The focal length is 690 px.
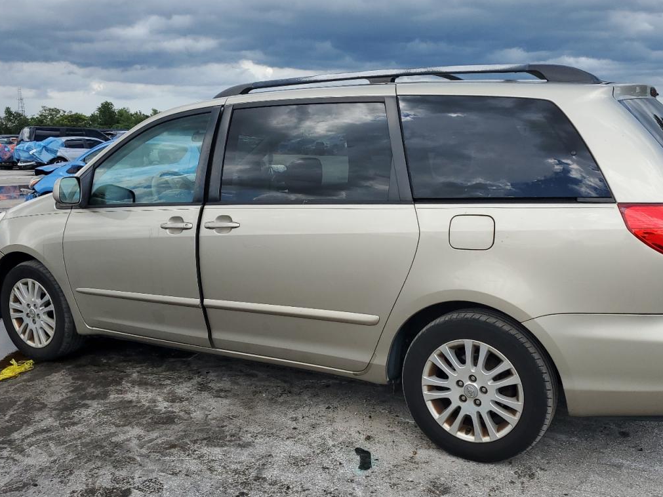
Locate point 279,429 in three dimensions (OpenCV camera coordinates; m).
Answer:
(-0.27, 0.95, 3.61)

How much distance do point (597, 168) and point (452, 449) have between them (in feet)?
4.76

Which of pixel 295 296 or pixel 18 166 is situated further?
pixel 18 166

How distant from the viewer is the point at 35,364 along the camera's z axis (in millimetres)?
4785

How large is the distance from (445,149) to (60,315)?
112 inches

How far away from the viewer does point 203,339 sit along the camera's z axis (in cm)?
403

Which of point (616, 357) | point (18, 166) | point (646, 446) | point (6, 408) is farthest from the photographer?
point (18, 166)

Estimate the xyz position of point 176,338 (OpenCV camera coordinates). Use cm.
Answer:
(-93, 54, 415)

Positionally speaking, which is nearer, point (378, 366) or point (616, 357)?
point (616, 357)

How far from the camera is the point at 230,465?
3221 mm

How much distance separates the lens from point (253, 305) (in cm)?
371

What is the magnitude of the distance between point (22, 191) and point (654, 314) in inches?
731

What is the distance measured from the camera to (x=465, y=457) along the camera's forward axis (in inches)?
126

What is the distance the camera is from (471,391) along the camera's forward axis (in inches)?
122

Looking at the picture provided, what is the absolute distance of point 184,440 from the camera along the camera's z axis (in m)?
3.50

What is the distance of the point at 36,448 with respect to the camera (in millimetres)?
3460

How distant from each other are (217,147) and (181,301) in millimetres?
908

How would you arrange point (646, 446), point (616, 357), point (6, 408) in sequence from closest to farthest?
point (616, 357) < point (646, 446) < point (6, 408)

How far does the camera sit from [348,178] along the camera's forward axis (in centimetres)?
347

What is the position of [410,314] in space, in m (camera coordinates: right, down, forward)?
(0.38, 0.31, 3.24)

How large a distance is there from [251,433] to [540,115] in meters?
2.13

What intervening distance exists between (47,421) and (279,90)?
7.33 ft

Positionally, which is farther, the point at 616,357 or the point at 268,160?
the point at 268,160
